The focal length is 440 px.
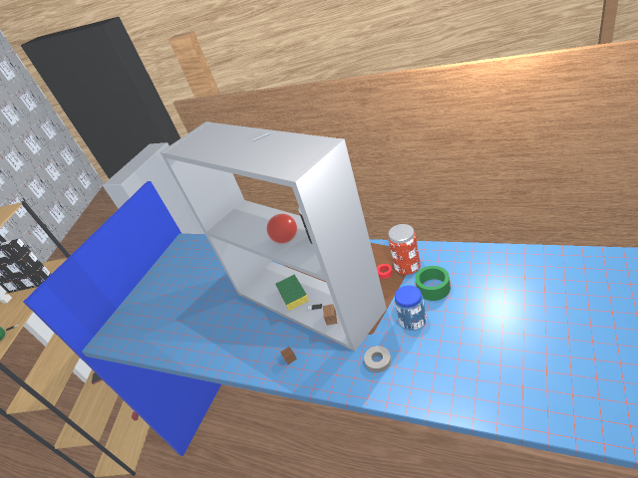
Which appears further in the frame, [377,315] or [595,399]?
[377,315]

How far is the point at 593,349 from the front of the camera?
1.063 metres

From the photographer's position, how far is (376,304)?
1267 mm

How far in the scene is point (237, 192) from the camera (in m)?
1.411

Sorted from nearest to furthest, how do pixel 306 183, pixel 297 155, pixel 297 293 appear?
pixel 306 183 → pixel 297 155 → pixel 297 293

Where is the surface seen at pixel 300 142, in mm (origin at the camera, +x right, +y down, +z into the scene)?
(-43, -222, 1011)

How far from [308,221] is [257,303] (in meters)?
0.621

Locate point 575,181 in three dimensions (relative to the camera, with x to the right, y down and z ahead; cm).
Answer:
(91.4, -20.4, 155.7)

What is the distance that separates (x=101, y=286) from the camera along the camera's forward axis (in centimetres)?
160.0

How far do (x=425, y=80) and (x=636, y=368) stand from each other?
1.040m

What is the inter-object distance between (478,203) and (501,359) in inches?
31.86

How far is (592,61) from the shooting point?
129.1 centimetres

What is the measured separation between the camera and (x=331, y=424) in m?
1.953

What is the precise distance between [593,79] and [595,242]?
667mm

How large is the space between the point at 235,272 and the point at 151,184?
0.615 metres

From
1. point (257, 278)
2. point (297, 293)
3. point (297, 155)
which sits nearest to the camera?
point (297, 155)

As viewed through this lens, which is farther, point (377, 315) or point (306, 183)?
point (377, 315)

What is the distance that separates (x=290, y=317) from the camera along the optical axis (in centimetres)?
137.9

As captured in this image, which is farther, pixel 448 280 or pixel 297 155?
pixel 448 280

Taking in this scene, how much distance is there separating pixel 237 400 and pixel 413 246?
133.9 centimetres

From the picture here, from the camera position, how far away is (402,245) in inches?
52.10

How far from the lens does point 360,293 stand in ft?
3.879

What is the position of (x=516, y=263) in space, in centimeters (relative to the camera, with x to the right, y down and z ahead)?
(60.0, 7.4, 132.7)
